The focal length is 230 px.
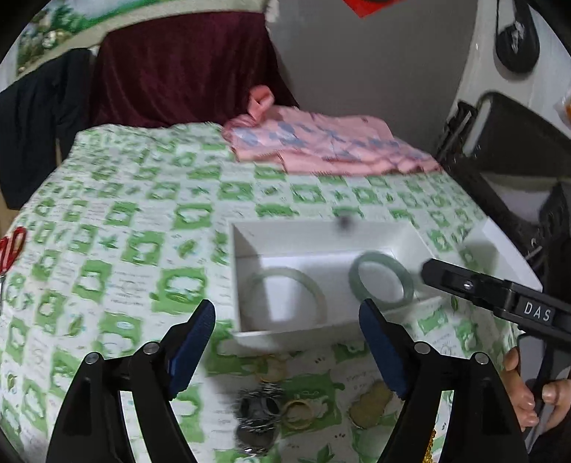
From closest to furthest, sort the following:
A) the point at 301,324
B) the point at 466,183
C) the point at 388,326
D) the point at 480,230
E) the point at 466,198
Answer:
1. the point at 388,326
2. the point at 301,324
3. the point at 480,230
4. the point at 466,198
5. the point at 466,183

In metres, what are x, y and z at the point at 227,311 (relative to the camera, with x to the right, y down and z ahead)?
(-0.044, 0.061, 0.161)

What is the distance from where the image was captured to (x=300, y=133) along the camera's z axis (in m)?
0.42

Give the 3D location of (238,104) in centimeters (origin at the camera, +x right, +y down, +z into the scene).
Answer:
(-10.2, -27.7, 43.0)

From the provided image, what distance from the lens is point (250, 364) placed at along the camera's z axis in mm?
135

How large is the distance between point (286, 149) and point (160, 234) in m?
0.23

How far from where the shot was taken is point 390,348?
0.07 m

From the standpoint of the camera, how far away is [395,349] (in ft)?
0.23

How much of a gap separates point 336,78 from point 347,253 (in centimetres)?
63.5

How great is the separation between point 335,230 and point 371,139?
42.5 centimetres

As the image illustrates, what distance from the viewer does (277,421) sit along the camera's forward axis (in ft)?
0.34

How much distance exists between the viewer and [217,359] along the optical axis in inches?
5.23

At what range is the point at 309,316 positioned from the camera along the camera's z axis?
0.17 meters

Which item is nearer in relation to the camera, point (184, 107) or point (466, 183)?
point (184, 107)

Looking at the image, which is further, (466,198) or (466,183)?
(466,183)

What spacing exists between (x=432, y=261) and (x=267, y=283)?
131 mm

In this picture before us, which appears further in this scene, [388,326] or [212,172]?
[212,172]

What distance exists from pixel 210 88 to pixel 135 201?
0.32 metres

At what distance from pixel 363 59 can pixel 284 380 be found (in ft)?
2.67

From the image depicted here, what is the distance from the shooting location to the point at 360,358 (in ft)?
0.49

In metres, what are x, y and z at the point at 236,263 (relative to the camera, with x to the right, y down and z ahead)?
(-0.043, 0.028, 0.195)

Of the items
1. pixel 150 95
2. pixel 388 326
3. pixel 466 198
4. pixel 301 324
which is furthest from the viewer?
pixel 466 198

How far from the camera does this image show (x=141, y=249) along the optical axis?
187 mm
